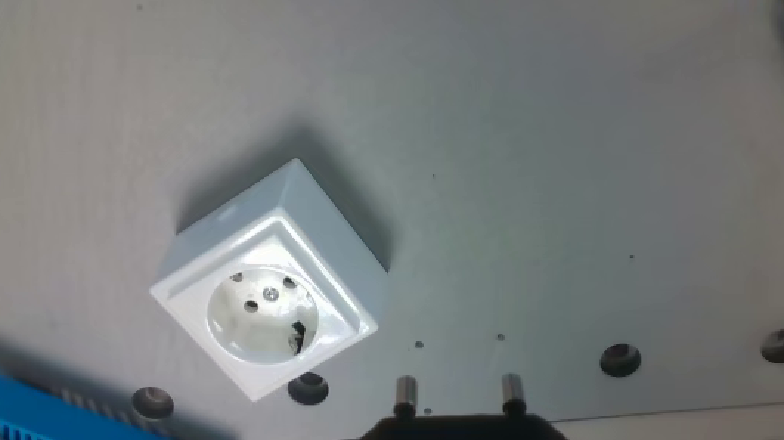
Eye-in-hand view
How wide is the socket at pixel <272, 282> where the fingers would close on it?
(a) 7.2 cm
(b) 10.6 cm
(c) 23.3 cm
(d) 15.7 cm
(a)
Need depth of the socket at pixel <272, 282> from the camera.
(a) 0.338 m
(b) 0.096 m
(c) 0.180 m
(a)
